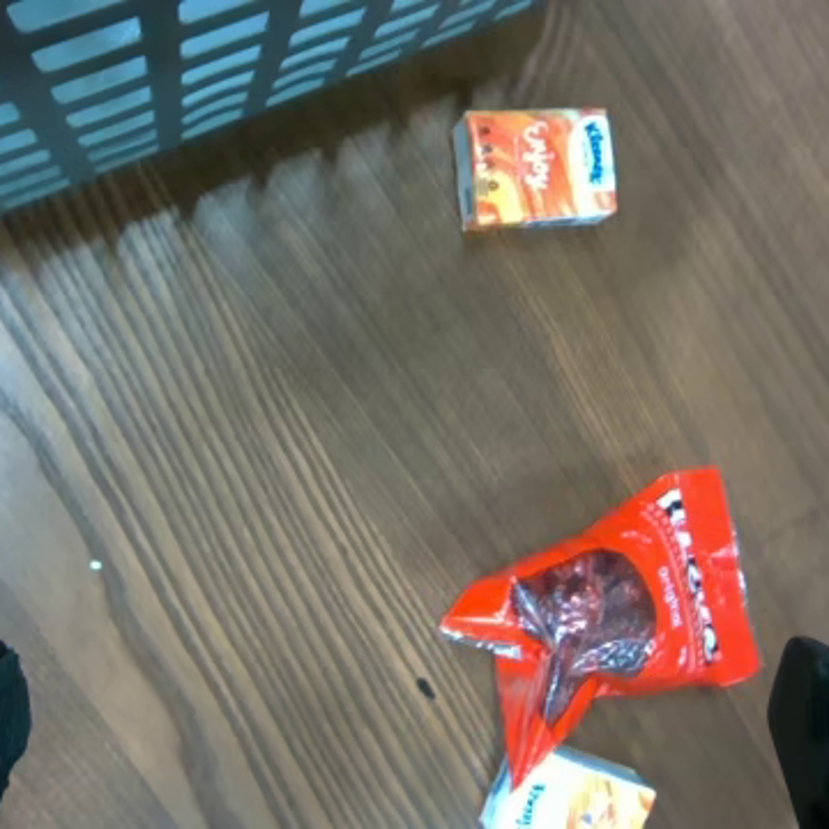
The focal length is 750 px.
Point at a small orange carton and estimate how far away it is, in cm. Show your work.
Location: (533, 153)
Edges: (458, 171), (614, 163)
Span in the image = √((614 - 458)² + (171 - 163)²) = 156 px
Real span ≈ 7.8 cm
Distance = focal length · real span / span in the image = 750 · 7.8 / 156 = 37.5 cm
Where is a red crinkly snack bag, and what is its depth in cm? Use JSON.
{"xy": [611, 618], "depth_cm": 34.4}
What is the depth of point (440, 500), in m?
0.371
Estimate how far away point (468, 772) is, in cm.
37.4
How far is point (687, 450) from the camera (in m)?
0.402
